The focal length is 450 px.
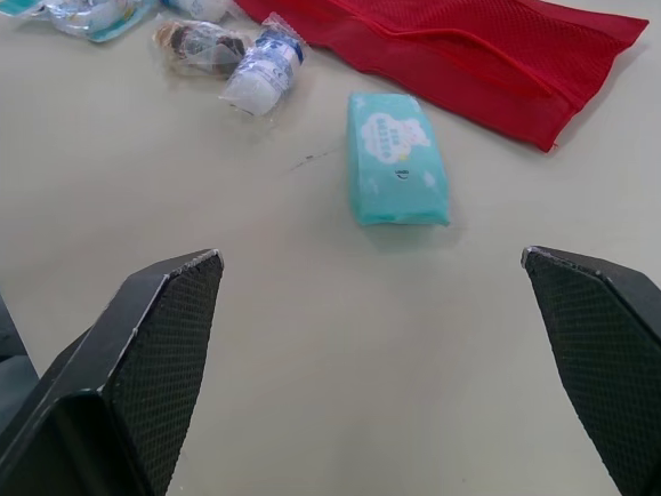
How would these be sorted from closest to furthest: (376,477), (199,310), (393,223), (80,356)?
(80,356) < (199,310) < (376,477) < (393,223)

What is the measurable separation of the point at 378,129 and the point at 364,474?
15.7 cm

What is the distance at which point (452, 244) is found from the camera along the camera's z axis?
0.684ft

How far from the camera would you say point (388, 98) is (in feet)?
0.811

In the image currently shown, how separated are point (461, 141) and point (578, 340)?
0.194 metres

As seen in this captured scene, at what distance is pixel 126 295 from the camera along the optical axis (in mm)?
71

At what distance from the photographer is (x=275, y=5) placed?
0.347 meters

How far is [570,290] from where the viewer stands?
0.275 ft

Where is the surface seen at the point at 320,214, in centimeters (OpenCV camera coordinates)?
(-0.5, -1.7, 22.0)

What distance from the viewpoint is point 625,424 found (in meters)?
0.068

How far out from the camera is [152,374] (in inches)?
2.57

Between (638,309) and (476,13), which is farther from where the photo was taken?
(476,13)

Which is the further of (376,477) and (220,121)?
(220,121)

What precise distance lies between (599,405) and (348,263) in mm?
133

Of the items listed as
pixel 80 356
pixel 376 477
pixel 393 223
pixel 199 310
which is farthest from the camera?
pixel 393 223

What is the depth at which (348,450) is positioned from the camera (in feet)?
0.463

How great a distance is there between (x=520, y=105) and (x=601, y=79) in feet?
0.239

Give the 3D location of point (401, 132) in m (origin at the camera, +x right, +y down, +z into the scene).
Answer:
(0.036, -0.059, 0.225)

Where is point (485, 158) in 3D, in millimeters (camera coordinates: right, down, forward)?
(86, -50, 247)

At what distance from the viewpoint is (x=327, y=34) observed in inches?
12.52

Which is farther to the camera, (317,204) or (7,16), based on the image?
(7,16)

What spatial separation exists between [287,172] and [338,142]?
3.8cm

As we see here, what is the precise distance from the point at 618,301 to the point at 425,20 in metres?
0.316
